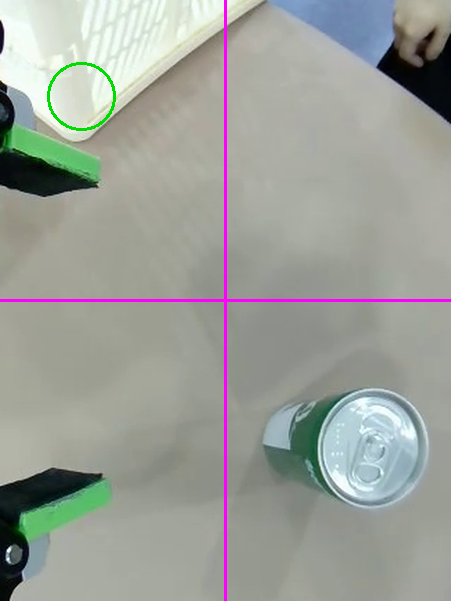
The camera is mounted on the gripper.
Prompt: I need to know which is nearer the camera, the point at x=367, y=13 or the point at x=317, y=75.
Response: The point at x=317, y=75

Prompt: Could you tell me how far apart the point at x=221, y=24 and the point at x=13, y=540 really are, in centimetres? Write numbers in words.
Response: Forty-three centimetres

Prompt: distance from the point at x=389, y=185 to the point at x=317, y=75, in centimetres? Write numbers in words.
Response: Twelve centimetres

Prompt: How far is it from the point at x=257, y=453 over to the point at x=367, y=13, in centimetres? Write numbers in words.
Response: One hundred seventy-three centimetres

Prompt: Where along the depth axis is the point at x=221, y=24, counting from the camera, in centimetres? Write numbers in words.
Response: Forty centimetres

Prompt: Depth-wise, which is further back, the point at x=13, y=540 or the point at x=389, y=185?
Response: The point at x=389, y=185

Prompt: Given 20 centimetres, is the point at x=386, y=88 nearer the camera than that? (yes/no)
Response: No

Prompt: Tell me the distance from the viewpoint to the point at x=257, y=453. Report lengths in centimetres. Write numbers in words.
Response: Thirty-two centimetres

